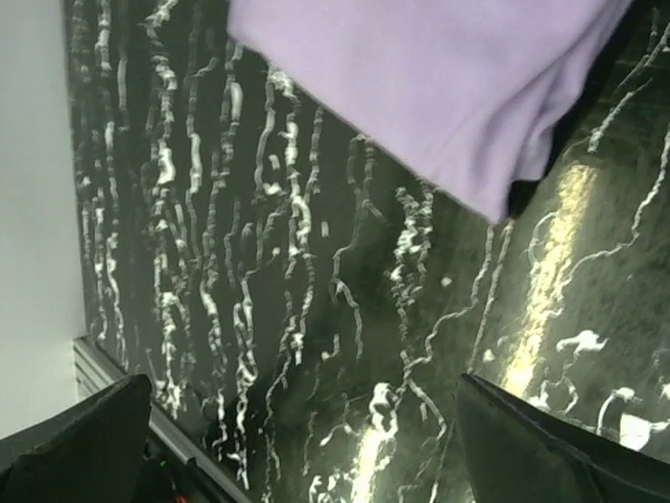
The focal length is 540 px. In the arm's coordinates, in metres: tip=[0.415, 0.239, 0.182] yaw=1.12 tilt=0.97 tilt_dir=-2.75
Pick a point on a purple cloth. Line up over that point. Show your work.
Purple cloth: pixel (458, 73)
Spot straight below the gripper: (568, 284)
Gap right in the picture ≈ -0.047 m
Gap up in the picture ≈ 0.098 m
Picture right, in the arm's axes = (cos(yaw), sin(yaw)) = (cos(1.12), sin(1.12)) = (0.436, 0.900)
Picture up, in the arm's axes = (-sin(yaw), cos(yaw)) = (-0.900, 0.436)
Move = gap right · picture right + gap up · picture up = -0.047 · (0.436, 0.900) + 0.098 · (-0.900, 0.436) = (-0.109, 0.000) m
Target = tip + move = (0.415, 0.239) + (-0.109, 0.000) = (0.306, 0.239) m
Length of the move = √((-0.109)² + 0.000²) = 0.109 m
Already lined up (within 0.02 m)? 0.109 ≥ 0.02, so no
